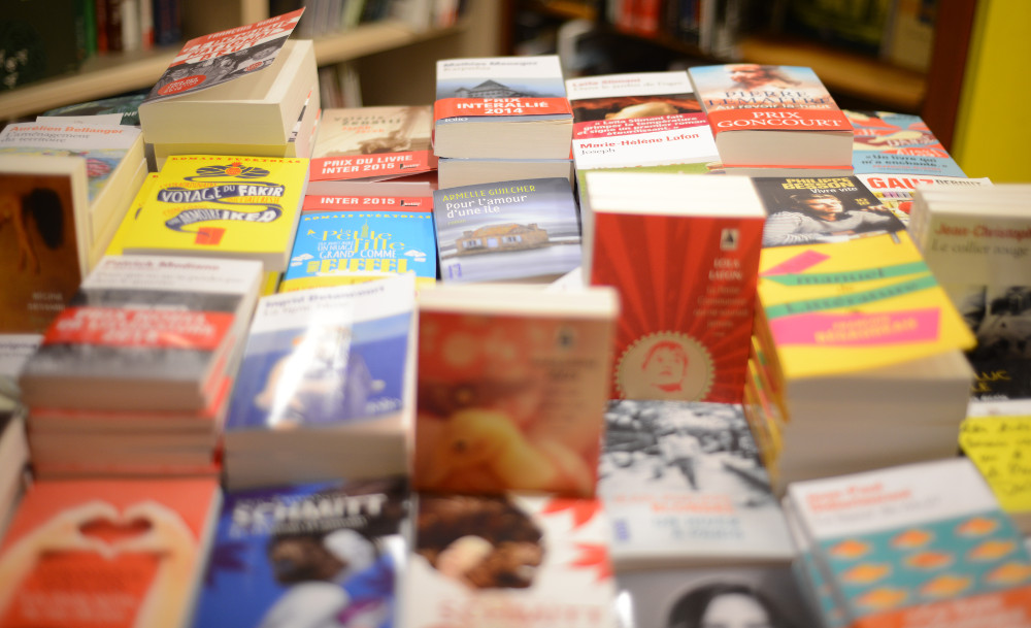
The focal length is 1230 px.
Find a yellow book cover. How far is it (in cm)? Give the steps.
Location: (855, 306)
Endpoints: (760, 300), (958, 315)
Span in the image = sqrt((958 - 760)^2 + (315 - 300)^2) = 199 px
True span: about 12.0 cm
Depth = focal length * true span / span in the image = 1230 * 12.0 / 199 = 74.2 cm
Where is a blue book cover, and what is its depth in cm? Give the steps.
Location: (326, 358)
Endpoints: (229, 409), (412, 310)
Span in the image = sqrt((412 - 229)^2 + (409 - 310)^2) = 208 px
True span: about 12.5 cm
Depth = focal length * true span / span in the image = 1230 * 12.5 / 208 = 73.9 cm
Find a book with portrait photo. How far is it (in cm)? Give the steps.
Location: (675, 279)
Endpoints: (661, 174), (694, 399)
Span in the image = sqrt((694 - 661)^2 + (399 - 174)^2) = 227 px
True span: about 14.5 cm
Depth = focal length * true span / span in the image = 1230 * 14.5 / 227 = 78.6 cm
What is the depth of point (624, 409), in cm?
79.8
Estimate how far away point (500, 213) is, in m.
0.909
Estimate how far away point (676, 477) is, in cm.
74.4
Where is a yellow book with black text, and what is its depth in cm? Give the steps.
Location: (222, 208)
Endpoints: (135, 221), (302, 198)
Span in the image = sqrt((302 - 135)^2 + (221 - 198)^2) = 169 px
True span: about 11.8 cm
Depth = focal length * true span / span in the image = 1230 * 11.8 / 169 = 85.9 cm
